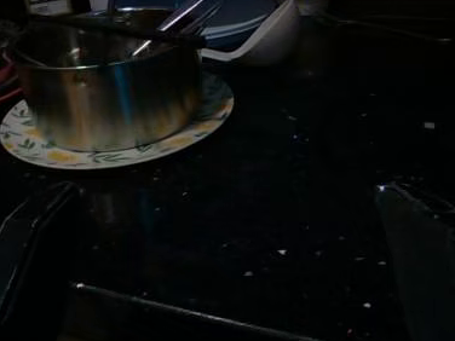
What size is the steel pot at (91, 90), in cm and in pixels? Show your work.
Actual size ≈ 12.9 cm
Opposite edges: (20, 79), (197, 107)
Size in the image = sqrt((197 - 20)^2 + (107 - 79)^2) = 179 px
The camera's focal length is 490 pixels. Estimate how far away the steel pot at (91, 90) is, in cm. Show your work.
Distance from the camera = focal length * actual size / size in the image = 490 * 12.9 / 179 = 35.3 cm
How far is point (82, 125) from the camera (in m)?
0.344
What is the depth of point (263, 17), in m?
0.566
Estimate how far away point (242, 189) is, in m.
0.305
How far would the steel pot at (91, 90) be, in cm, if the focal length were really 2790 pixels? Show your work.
Distance from the camera = focal length * actual size / size in the image = 2790 * 12.9 / 179 = 201.1 cm
